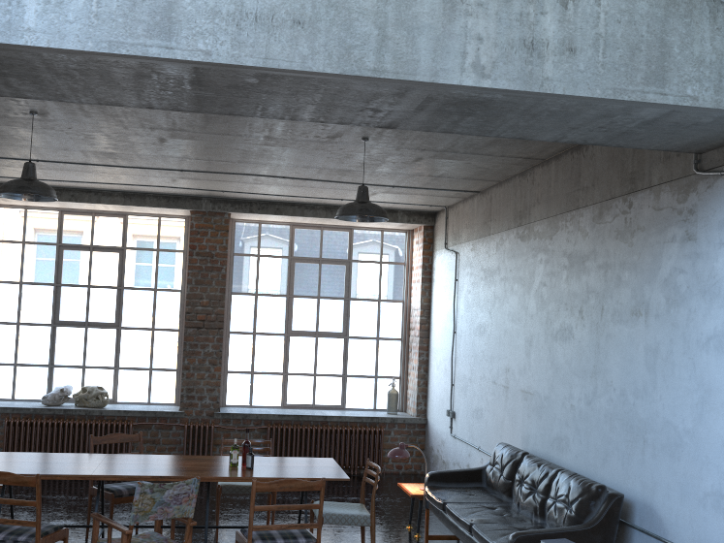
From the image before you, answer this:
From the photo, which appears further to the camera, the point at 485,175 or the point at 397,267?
the point at 397,267

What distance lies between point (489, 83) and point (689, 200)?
2.24 m

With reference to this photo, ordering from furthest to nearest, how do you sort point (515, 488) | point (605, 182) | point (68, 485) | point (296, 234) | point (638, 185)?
point (296, 234), point (68, 485), point (515, 488), point (605, 182), point (638, 185)

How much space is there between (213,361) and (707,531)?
8083 mm

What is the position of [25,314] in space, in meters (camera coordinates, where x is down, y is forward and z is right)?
(0.64, 12.66, -4.96)

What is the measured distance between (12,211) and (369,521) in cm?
808

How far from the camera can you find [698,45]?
465cm

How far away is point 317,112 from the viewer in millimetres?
5134

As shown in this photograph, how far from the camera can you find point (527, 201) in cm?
905

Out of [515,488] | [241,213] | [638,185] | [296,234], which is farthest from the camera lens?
[296,234]

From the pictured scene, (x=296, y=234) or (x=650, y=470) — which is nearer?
(x=650, y=470)

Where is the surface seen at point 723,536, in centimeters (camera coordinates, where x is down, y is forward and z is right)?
(164, 534, 224)

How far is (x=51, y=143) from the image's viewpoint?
8.84 m

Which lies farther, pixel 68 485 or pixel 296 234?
pixel 296 234

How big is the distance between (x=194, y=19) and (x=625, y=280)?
4.11 m

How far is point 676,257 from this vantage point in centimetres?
606

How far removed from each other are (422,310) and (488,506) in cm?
541

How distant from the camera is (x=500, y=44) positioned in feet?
14.6

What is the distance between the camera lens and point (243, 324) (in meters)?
13.2

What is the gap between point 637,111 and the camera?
478cm

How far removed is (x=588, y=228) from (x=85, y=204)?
7.53m

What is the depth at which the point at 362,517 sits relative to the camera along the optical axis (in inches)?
290

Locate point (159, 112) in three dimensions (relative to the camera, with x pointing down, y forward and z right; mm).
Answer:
(-1351, 7319, -1727)
